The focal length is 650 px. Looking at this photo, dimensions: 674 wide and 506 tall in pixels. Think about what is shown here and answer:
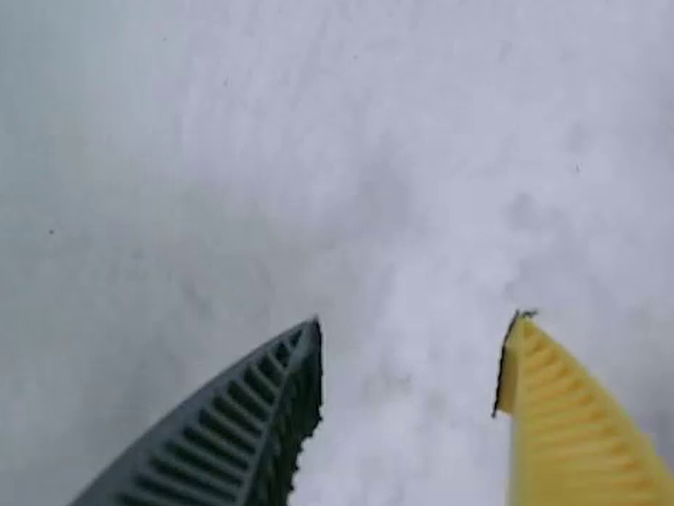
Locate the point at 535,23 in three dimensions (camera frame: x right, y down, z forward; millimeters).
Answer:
(56, -64, 180)

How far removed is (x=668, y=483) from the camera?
0.09 meters

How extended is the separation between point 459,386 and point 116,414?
0.08 metres

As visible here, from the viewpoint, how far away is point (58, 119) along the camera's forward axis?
0.575 ft

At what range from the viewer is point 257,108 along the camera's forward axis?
0.576 ft

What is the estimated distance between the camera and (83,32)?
182 millimetres

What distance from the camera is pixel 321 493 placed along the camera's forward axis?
0.16m

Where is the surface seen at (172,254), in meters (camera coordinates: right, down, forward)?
(-0.042, 0.000, 0.167)

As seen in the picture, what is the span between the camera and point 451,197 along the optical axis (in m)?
0.17

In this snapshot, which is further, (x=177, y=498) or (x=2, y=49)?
(x=2, y=49)

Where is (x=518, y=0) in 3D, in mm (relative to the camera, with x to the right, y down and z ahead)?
(51, -72, 182)

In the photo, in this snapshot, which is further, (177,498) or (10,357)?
(10,357)

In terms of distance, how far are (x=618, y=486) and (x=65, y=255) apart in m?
0.14

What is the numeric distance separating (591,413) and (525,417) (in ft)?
0.03

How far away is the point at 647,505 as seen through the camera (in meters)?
0.09

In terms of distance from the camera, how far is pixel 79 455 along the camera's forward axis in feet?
0.52

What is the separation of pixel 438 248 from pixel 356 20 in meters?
0.07

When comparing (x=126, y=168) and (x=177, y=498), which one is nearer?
(x=177, y=498)

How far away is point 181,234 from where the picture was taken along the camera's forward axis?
168 mm

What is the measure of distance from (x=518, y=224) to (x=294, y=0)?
8.9cm

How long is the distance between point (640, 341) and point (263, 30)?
130mm
